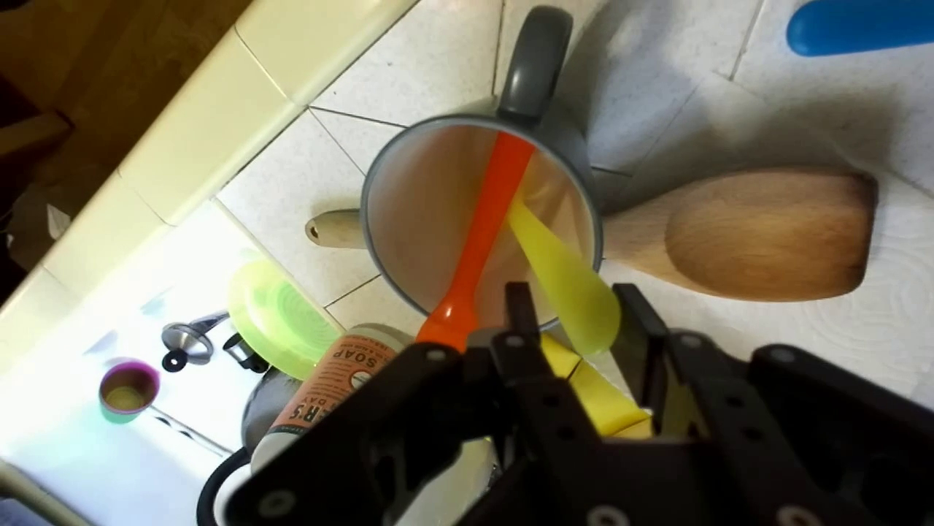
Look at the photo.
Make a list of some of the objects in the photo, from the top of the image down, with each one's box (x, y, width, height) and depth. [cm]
gray mug: [361, 7, 242, 320], 23.0 cm
orange plastic spatula: [416, 132, 120, 220], 22.9 cm
wooden spoon: [604, 167, 274, 135], 24.4 cm
green plate: [228, 260, 112, 120], 61.2 cm
purple cup: [99, 359, 61, 65], 84.9 cm

